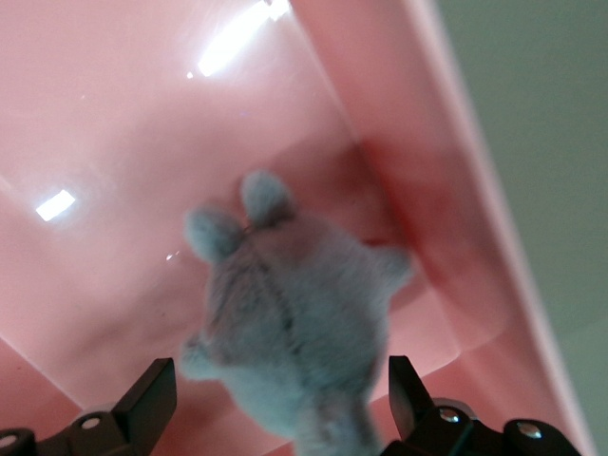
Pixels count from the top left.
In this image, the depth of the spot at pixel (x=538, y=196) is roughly 199mm.
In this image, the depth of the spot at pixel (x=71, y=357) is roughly 210mm.
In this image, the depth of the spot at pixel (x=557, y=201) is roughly 201mm.
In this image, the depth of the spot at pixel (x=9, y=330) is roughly 200mm.
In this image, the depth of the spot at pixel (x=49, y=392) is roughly 214mm.
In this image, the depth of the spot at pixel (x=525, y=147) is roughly 188mm.
